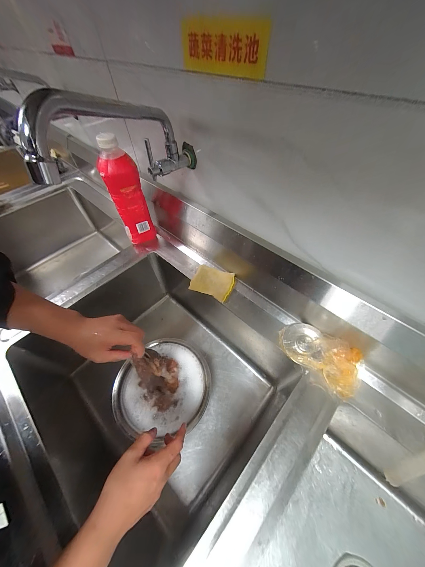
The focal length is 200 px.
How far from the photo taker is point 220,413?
56.0 cm

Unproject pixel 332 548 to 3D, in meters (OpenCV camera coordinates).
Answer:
(0.253, 0.557, 0.416)

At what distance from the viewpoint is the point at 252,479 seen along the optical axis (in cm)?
30.1

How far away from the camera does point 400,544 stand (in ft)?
1.36

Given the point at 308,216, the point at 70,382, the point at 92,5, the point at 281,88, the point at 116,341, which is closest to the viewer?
the point at 281,88

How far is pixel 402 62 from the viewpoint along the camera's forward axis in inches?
10.27

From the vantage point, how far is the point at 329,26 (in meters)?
0.17

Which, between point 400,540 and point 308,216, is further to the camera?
point 400,540

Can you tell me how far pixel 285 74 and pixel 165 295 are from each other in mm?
660

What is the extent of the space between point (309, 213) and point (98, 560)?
0.55m

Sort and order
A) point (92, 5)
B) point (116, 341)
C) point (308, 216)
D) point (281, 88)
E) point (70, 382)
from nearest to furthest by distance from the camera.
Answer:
1. point (281, 88)
2. point (116, 341)
3. point (308, 216)
4. point (92, 5)
5. point (70, 382)

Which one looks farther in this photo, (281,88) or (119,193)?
(119,193)

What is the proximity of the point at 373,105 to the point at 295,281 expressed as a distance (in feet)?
0.83

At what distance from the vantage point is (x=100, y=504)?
9.86 inches

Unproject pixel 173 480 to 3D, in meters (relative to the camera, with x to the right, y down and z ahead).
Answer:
(-0.096, 0.481, 0.484)

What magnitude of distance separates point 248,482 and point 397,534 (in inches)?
16.79

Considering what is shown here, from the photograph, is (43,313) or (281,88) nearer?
(281,88)

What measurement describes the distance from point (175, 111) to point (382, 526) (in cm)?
98.3

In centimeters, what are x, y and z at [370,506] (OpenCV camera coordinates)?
(35.3, 49.9, 44.3)

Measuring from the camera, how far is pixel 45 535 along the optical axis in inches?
10.87

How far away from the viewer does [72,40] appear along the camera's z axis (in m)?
0.47

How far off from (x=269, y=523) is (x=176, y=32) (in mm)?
725

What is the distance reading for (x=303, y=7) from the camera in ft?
0.42
